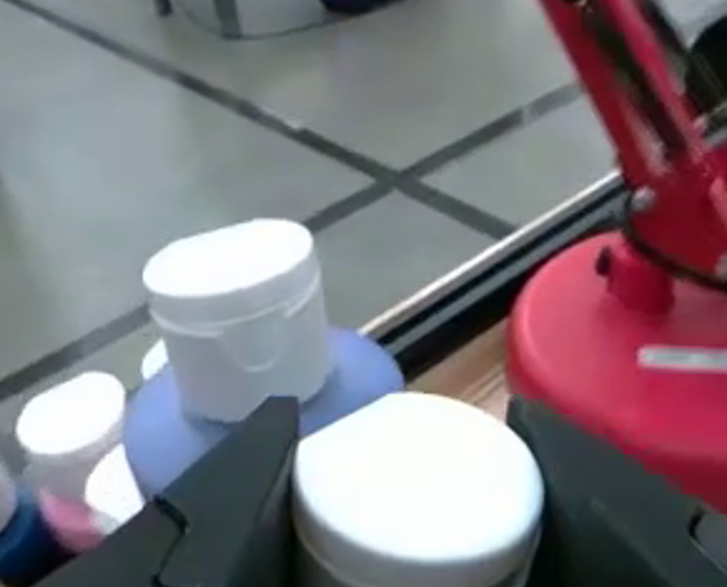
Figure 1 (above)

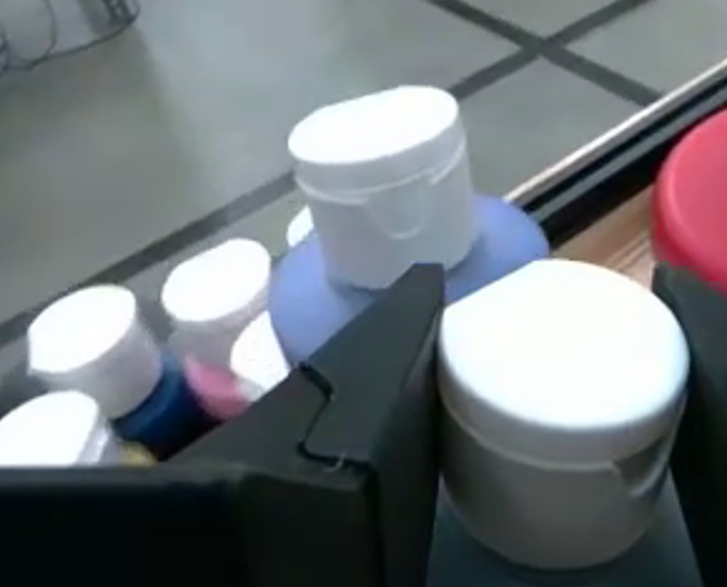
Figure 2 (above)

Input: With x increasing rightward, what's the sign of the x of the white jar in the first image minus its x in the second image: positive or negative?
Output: negative
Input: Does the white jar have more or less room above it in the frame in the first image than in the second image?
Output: more
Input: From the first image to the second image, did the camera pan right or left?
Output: left
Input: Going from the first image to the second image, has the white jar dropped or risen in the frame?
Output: risen
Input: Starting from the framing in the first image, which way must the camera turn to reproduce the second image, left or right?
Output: left
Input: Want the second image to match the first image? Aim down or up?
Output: up
